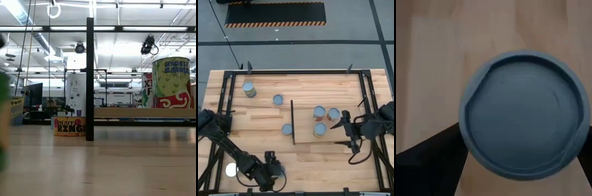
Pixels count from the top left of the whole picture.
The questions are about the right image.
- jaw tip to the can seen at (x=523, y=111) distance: 29 millimetres
